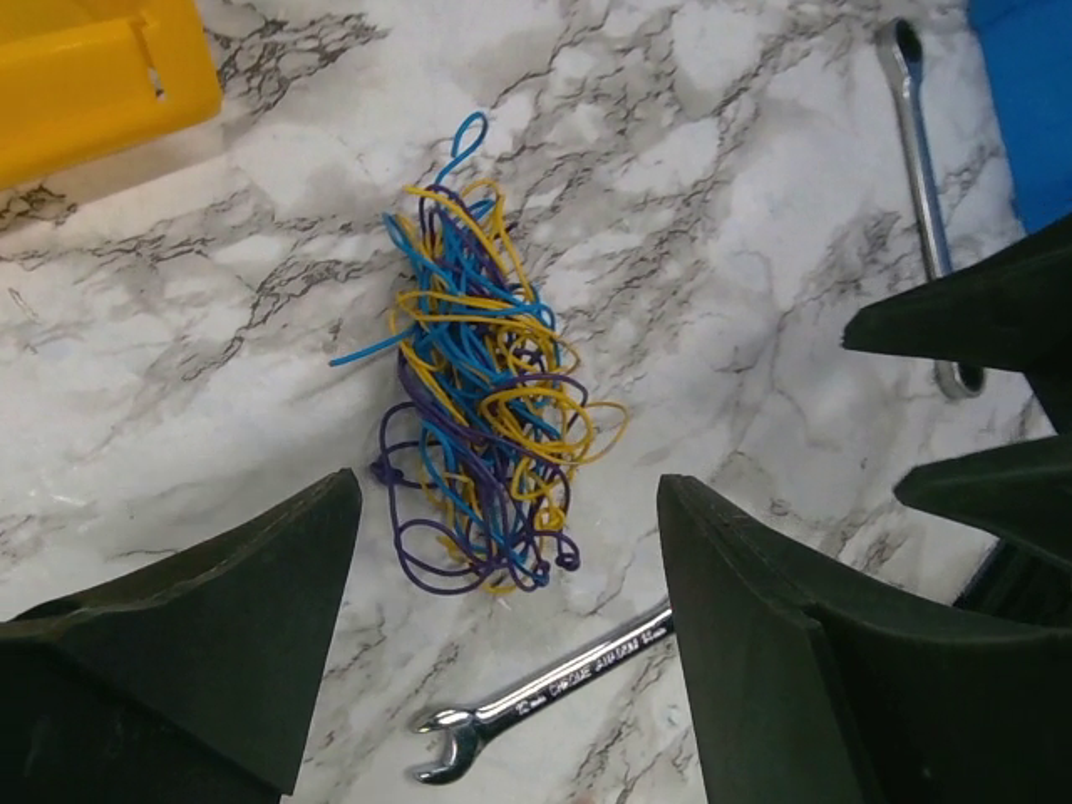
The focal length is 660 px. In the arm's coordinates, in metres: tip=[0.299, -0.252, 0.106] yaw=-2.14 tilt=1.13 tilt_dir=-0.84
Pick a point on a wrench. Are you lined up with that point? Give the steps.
Wrench: pixel (474, 727)
Where the gripper would land if lowered straight down: (400, 505)
Offset right in the image ~ 0.029 m
Offset up in the image ~ -0.075 m
Image right, in the arm's axes = (cos(yaw), sin(yaw)) = (cos(-2.14), sin(-2.14)) = (-0.539, -0.842)
Image up, in the arm's axes = (-sin(yaw), cos(yaw)) = (0.842, -0.539)
Move = offset right * image right + offset up * image up = 0.029 * (-0.539, -0.842) + (-0.075) * (0.842, -0.539) = (-0.079, 0.016) m
Goal = tip + move = (0.299, -0.252) + (-0.079, 0.016) = (0.220, -0.236) m
Length of the move = sqrt((-0.079)**2 + 0.016**2) = 0.081 m
Lined up (within 0.02 m)? 0.081 >= 0.02, so no
